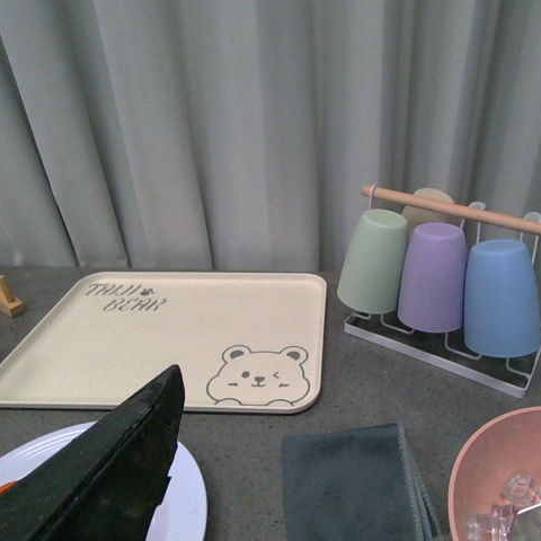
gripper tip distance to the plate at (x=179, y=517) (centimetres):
32.5
